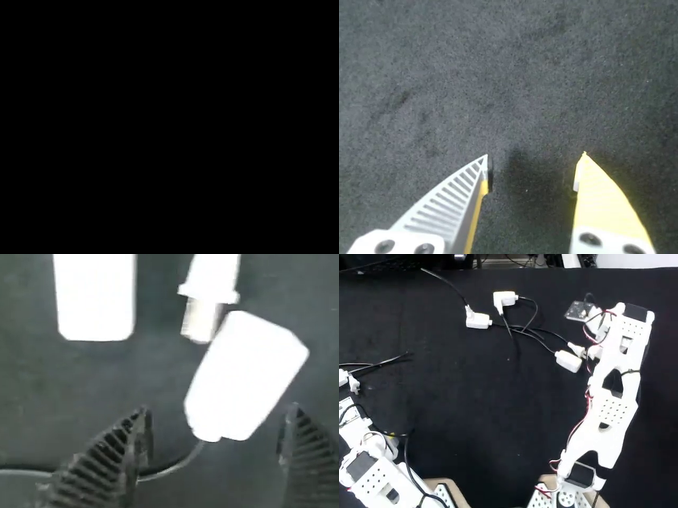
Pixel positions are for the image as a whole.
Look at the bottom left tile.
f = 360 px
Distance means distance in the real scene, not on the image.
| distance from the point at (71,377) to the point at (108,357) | 0.7 inches |
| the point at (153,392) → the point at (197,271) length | 2.3 inches |
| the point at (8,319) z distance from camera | 5.7 inches |
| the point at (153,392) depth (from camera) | 6.4 inches |
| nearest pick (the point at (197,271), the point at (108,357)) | the point at (197,271) |
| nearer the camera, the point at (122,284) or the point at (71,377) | the point at (122,284) |
